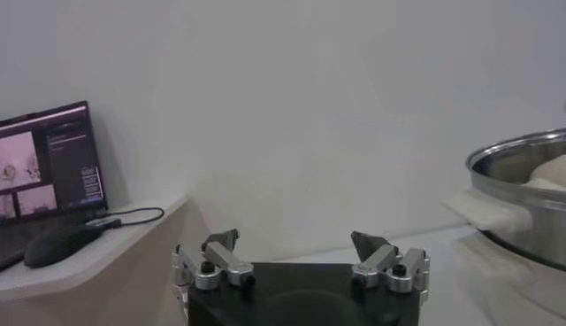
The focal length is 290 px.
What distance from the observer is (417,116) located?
0.614 meters

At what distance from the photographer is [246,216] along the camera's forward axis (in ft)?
2.229

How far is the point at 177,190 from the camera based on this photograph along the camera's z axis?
0.680m

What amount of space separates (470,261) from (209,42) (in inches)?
23.58

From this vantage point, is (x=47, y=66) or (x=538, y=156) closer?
(x=538, y=156)

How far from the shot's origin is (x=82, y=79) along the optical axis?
65.0cm

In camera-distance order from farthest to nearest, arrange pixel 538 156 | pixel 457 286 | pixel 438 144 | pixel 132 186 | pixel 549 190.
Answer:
pixel 132 186 > pixel 438 144 > pixel 457 286 > pixel 538 156 > pixel 549 190

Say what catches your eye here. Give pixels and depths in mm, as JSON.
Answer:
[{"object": "steamer", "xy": [522, 190], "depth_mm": 272}]

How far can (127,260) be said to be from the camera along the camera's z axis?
2.383ft

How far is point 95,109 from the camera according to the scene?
65.9 cm

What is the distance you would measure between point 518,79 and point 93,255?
2.690ft

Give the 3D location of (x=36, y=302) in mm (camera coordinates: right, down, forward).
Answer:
(-670, 372, 780)

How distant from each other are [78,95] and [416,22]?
0.749 metres

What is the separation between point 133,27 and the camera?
622mm

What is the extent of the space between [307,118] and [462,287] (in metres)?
0.414

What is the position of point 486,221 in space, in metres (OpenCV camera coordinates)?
(0.195, 0.055, 0.278)

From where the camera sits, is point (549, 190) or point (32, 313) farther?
point (32, 313)

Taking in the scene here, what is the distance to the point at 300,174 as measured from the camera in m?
0.653
